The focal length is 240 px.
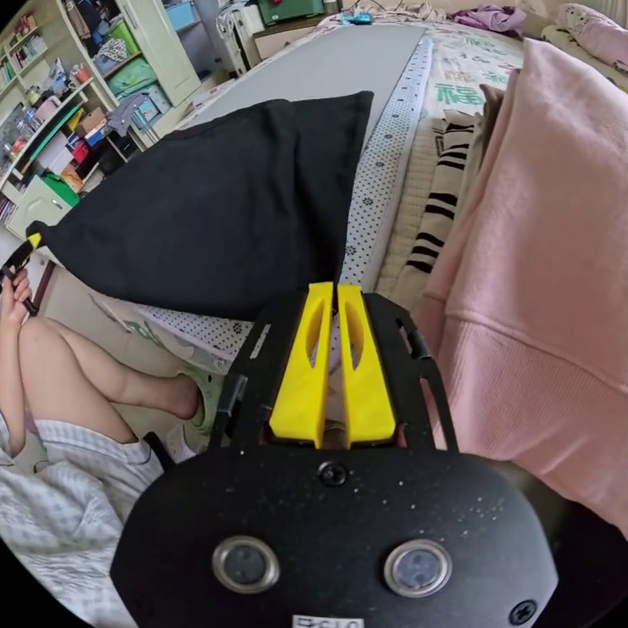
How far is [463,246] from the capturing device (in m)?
0.17

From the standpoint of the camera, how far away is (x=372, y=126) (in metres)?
0.35

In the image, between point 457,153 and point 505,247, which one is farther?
point 457,153

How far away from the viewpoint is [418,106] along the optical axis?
0.36 meters

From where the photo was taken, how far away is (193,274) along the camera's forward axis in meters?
0.29

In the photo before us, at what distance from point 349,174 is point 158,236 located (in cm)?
30.0

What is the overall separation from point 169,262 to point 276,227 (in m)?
0.16

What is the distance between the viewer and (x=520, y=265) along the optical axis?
0.396 ft

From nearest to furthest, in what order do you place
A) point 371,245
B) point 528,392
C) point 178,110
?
point 528,392 < point 371,245 < point 178,110

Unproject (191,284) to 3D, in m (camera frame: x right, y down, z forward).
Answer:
(-0.163, -0.036, 0.290)

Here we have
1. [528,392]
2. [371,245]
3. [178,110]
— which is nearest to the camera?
[528,392]

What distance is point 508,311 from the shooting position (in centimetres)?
12.4

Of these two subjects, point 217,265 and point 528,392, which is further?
point 217,265

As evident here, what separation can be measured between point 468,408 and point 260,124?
0.50m

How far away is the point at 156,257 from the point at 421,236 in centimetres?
36.7

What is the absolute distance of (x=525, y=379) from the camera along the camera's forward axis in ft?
0.38

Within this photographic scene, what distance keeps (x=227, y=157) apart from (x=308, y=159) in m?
0.14

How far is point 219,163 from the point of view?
326 millimetres

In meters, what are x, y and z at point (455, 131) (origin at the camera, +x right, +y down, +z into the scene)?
(0.247, -0.318, 0.292)

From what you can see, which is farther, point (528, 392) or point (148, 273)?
point (148, 273)

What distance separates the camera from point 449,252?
0.585 ft

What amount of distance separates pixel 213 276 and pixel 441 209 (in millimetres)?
310

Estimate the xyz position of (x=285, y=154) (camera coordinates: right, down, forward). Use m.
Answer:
(-0.048, -0.239, 0.308)
